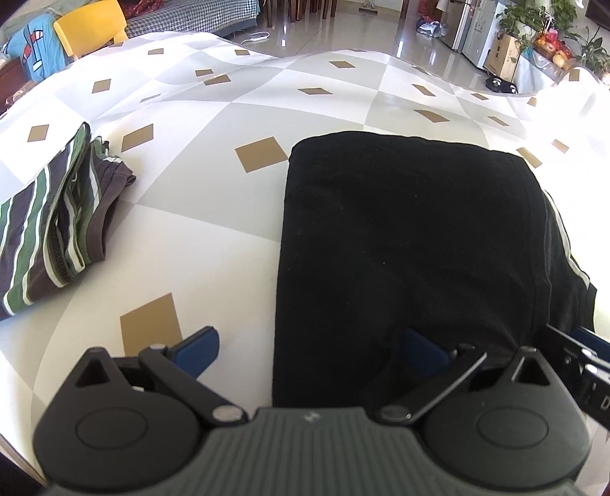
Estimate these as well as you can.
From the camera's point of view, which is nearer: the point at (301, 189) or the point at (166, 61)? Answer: point at (301, 189)
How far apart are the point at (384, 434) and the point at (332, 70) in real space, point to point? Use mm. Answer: 562
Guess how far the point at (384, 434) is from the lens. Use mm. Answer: 52
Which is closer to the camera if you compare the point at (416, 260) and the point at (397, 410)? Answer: point at (397, 410)
